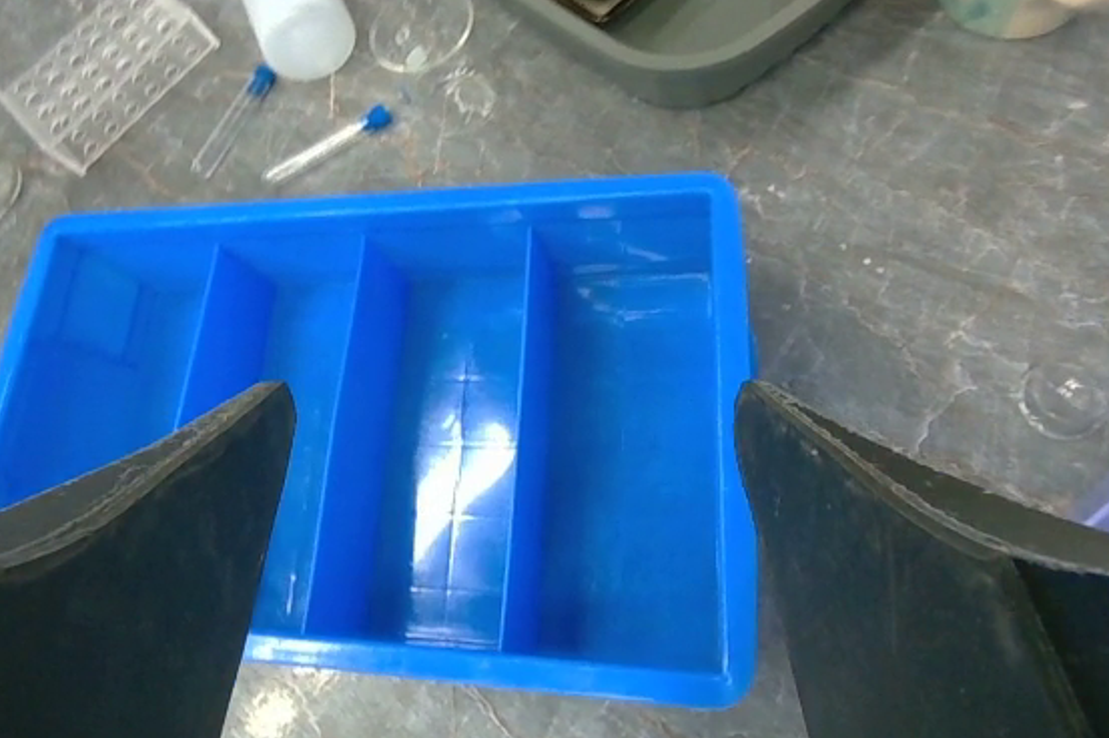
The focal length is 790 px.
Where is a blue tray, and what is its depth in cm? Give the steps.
Position in the image: (586, 554)
Edge pixels: (351, 199), (351, 668)
Apparent size = 668 − 199 = 469 px
Physical size ≈ 19.5 cm
Distance from the camera = focal length × physical size / apparent size = 790 × 19.5 / 469 = 32.8 cm
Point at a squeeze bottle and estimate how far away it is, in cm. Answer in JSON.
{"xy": [295, 13], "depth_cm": 46.0}
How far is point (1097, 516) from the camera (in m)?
0.257
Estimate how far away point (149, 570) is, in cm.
9.2
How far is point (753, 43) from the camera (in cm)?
36.8
